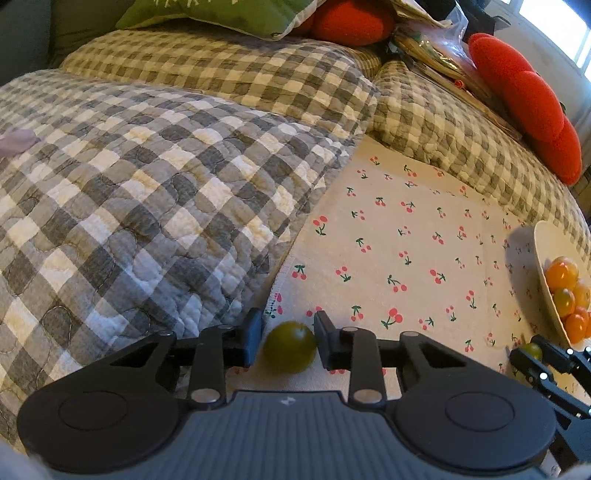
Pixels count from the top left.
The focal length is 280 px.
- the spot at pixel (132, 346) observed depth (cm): 8.1
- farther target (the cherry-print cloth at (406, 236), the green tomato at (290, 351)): cherry-print cloth
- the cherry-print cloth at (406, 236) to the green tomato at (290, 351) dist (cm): 15.4
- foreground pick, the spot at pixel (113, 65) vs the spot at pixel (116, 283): spot at pixel (116, 283)
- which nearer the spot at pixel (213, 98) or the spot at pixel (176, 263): spot at pixel (176, 263)
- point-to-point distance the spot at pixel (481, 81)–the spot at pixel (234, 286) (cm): 58.3
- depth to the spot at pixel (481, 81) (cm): 36.0
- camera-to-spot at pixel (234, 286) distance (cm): 14.5
